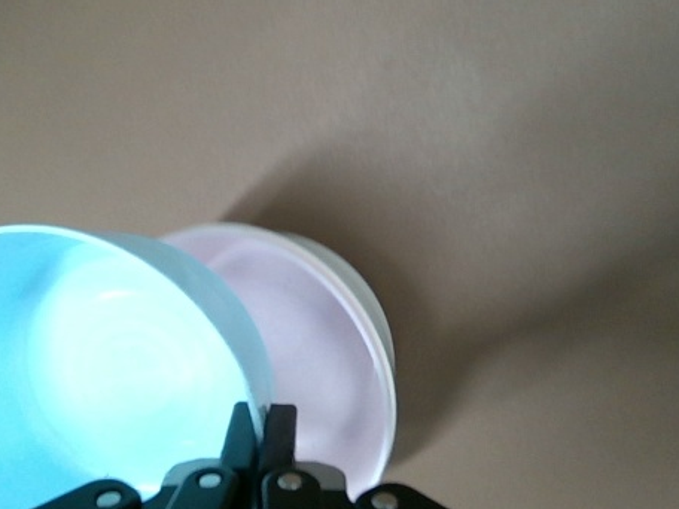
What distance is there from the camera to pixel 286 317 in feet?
0.781

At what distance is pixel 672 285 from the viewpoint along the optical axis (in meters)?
0.203

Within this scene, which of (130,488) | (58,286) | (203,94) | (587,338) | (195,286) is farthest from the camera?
(203,94)

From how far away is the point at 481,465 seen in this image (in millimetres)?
239

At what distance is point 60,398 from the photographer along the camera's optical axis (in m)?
0.193

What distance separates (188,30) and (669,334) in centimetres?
22.2

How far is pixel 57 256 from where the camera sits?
0.581 feet

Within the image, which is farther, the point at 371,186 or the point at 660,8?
the point at 371,186

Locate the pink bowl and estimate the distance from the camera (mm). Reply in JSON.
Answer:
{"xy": [325, 347], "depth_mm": 235}

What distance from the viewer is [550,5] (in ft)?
0.644

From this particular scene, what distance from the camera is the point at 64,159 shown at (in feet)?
0.920

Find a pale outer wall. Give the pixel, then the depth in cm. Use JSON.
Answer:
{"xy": [350, 276], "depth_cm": 22.9}

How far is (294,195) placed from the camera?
0.796ft

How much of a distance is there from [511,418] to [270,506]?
0.480ft

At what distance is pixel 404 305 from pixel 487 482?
0.260 feet

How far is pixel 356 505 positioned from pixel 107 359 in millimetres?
112

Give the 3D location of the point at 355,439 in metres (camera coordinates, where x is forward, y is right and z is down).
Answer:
(0.234, 0.006, 0.074)

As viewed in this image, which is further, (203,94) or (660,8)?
(203,94)

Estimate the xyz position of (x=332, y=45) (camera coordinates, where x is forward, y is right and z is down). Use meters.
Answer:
(0.224, -0.003, -0.083)
